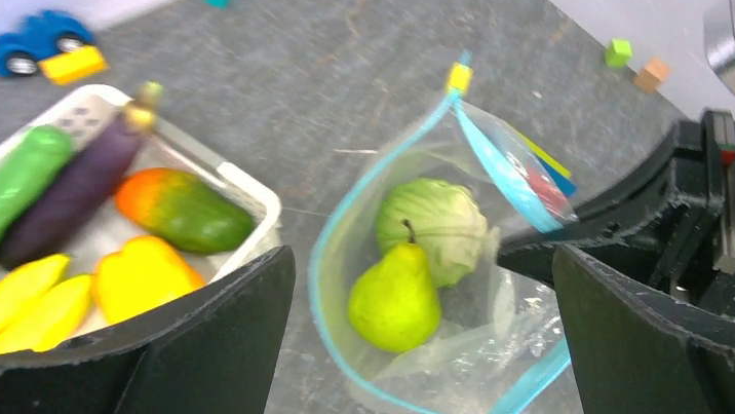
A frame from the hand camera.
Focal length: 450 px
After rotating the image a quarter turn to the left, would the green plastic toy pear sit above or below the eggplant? above
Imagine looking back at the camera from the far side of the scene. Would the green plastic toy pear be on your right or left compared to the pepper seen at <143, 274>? left
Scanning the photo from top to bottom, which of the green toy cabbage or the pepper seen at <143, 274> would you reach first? the green toy cabbage
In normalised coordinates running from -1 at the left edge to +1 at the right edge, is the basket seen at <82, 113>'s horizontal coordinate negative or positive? negative
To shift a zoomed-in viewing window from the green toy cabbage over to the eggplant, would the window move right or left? left
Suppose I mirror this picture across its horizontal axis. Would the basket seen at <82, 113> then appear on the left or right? left
